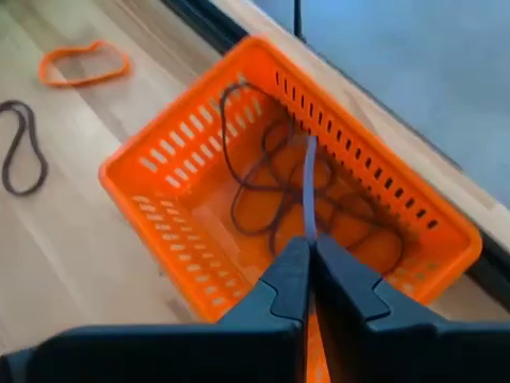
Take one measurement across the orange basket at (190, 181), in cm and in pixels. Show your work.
Physical span ~ 11.3 cm
Edges: (188, 302), (376, 136)
Apparent span = sqrt((376 - 188)**2 + (302 - 136)**2) = 251 px
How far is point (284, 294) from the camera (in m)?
0.067
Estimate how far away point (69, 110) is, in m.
0.256
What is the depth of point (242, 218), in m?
0.214
